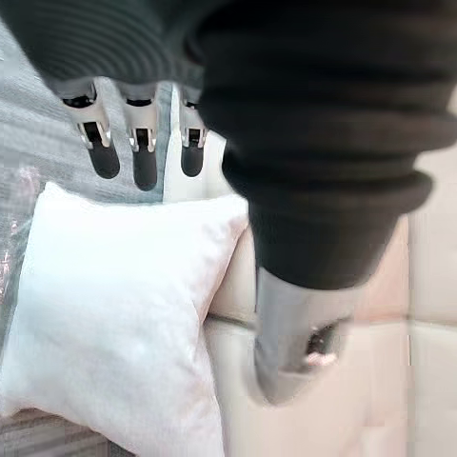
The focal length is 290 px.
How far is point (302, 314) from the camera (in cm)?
7.6
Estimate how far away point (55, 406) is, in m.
0.437
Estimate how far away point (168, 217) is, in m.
0.433
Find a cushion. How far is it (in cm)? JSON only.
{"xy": [105, 352], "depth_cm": 38.8}
